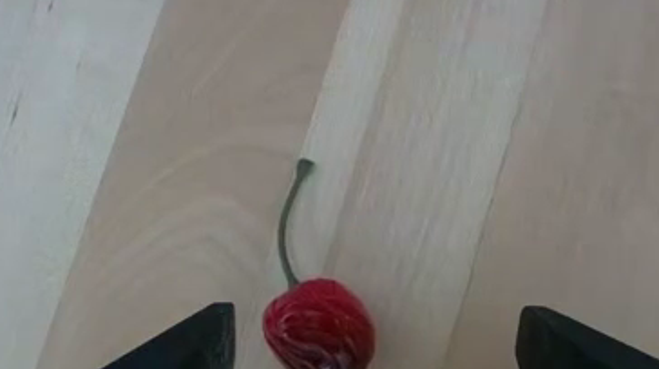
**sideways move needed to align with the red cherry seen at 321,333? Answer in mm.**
11 left

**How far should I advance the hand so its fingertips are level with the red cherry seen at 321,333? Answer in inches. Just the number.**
0.3

